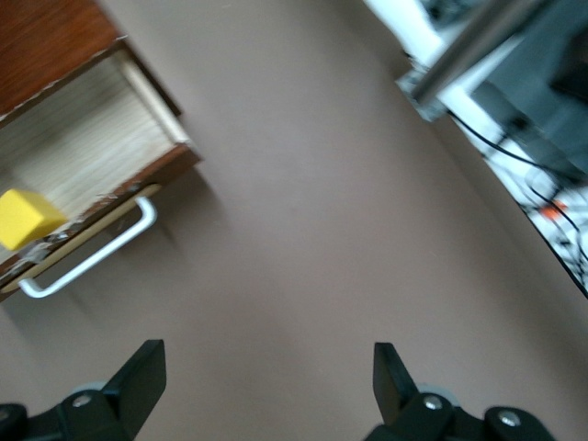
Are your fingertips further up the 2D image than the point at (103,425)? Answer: Yes.
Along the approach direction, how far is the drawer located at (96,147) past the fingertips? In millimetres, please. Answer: 281 millimetres.
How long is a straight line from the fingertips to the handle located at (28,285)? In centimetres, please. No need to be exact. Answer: 36 centimetres.
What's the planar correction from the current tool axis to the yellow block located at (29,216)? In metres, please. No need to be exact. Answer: Left 0.27 metres / up 0.04 metres.
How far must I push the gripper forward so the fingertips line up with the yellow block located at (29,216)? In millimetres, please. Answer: 221 millimetres.
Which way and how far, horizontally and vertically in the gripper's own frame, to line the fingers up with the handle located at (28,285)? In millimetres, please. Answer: Left 283 millimetres / down 36 millimetres.
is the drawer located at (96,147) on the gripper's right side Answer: No.
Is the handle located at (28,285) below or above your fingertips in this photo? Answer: Above.
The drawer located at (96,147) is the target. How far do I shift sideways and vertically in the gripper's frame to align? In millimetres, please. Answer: Left 228 millimetres / up 119 millimetres.
